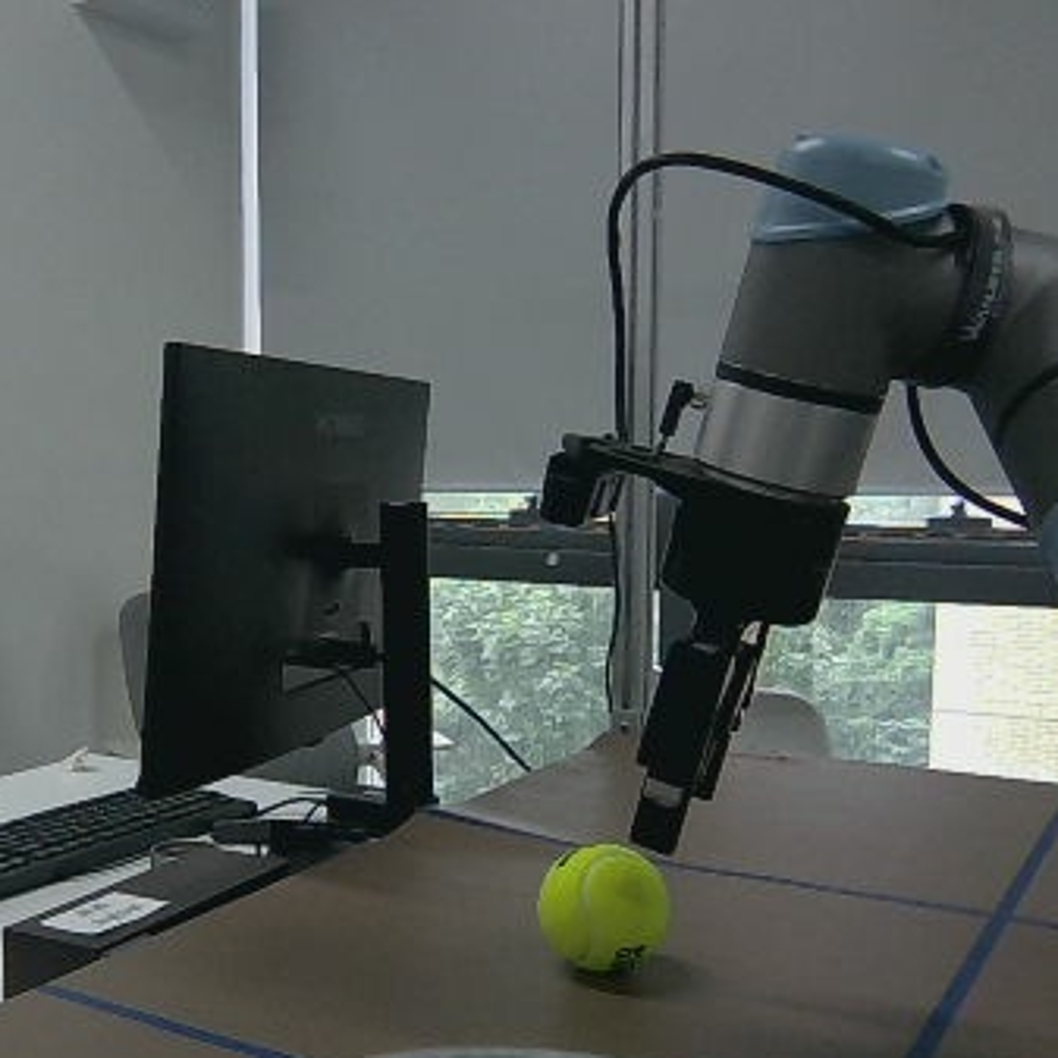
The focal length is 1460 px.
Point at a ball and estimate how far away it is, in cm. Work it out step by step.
Location: (601, 905)
Edge pixels: (538, 908), (670, 908)
Apparent span = 670 - 538 = 132 px
Real span ≈ 6.9 cm
Distance = focal length * real span / apparent span = 1460 * 6.9 / 132 = 76.3 cm
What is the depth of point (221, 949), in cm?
80.8
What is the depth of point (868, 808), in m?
1.116
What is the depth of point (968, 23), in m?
2.259
